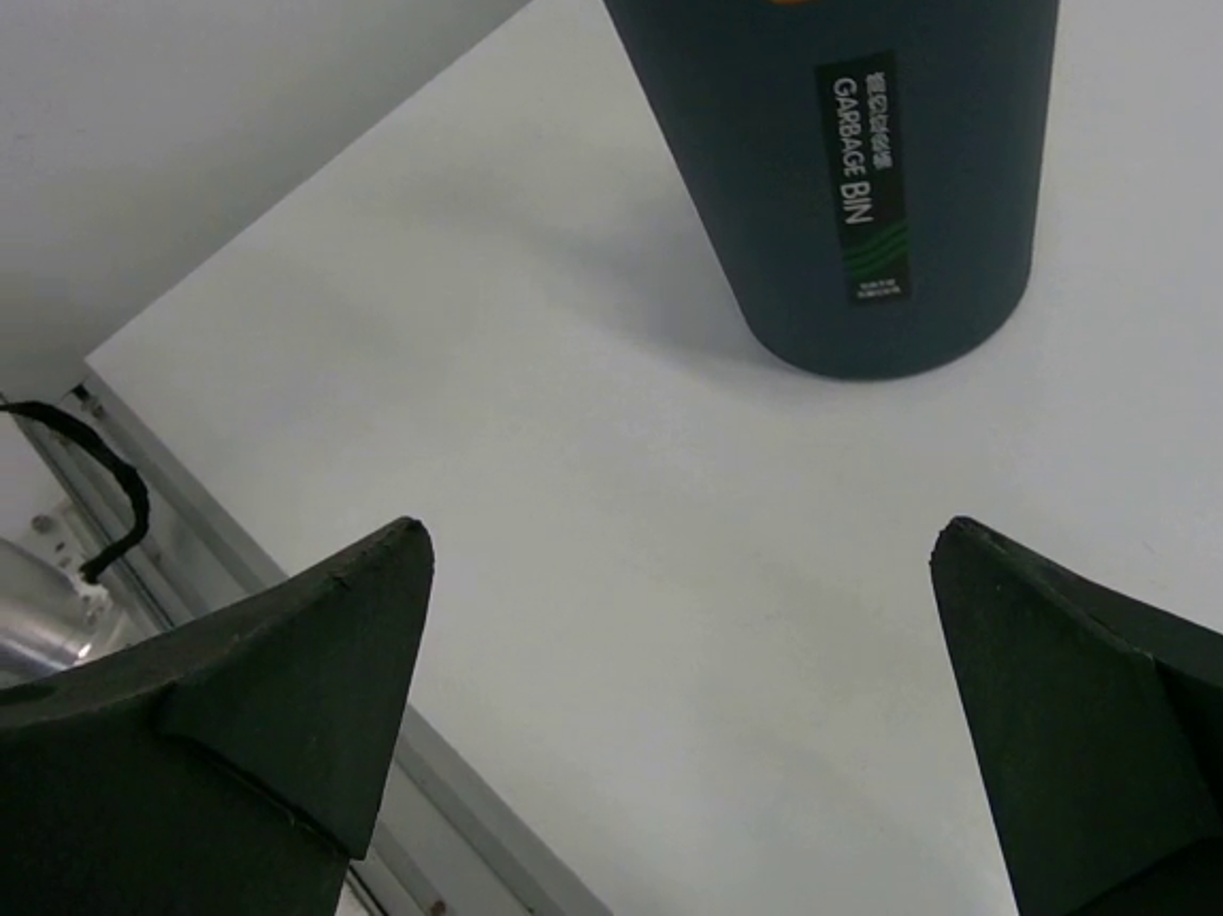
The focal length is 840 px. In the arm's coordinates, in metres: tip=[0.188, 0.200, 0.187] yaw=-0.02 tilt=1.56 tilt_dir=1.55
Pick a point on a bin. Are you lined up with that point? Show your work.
Bin: pixel (851, 150)
Spot straight below the gripper: (854, 826)
Gap right in the picture ~ 0.046 m
Gap up in the picture ~ 0.186 m
Picture right, in the arm's axes = (cos(yaw), sin(yaw)) = (cos(-0.02), sin(-0.02)) = (1.000, -0.020)
Picture up, in the arm's axes = (-sin(yaw), cos(yaw)) = (0.020, 1.000)
Move = gap right * picture right + gap up * picture up = 0.046 * (1.000, -0.020) + 0.186 * (0.020, 1.000) = (0.050, 0.185) m
New position = tip + move = (0.188, 0.200) + (0.050, 0.185) = (0.238, 0.385) m
Distance to move = sqrt(0.050**2 + 0.185**2) = 0.192 m
Lined up (within 0.02 m)? 0.192 >= 0.02, so no
